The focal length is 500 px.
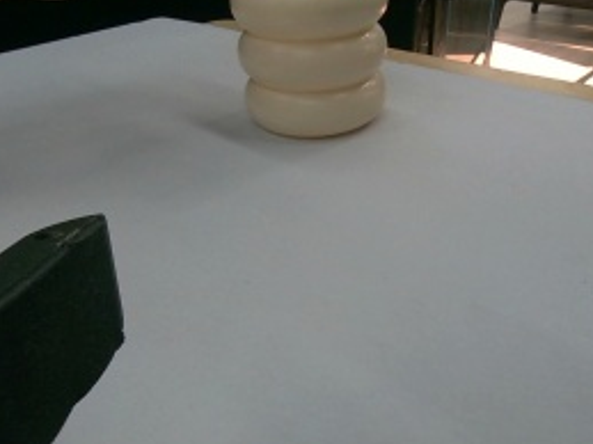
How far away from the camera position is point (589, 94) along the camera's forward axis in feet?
1.371

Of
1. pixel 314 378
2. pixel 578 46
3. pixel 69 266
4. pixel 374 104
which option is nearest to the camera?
pixel 69 266

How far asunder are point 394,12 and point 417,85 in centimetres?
124.8

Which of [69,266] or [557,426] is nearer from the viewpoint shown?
[69,266]

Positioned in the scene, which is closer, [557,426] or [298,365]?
[557,426]

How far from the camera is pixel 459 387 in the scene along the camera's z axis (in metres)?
0.167

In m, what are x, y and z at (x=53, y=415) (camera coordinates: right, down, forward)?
(-0.035, 0.028, 0.072)

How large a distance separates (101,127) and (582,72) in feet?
9.058

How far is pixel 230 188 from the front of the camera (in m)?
0.298

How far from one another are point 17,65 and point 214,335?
19.68 inches

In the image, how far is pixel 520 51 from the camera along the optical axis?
2885 millimetres

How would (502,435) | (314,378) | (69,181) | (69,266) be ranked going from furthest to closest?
(69,181)
(314,378)
(502,435)
(69,266)

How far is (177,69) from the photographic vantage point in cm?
50.3

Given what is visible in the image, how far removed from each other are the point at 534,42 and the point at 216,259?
3.389 meters

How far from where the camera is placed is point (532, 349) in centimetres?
17.8

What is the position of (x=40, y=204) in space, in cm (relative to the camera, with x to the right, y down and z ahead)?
(-14.9, -1.0, 29.9)

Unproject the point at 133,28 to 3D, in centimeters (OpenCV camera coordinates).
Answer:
(-21.2, -25.4, 67.7)

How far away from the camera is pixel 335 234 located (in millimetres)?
249

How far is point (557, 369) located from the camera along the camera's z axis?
0.169 m

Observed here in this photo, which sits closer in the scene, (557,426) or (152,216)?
(557,426)

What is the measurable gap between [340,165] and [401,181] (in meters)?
0.042

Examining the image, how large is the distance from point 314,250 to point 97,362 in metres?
0.163

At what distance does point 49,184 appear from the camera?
0.321 metres
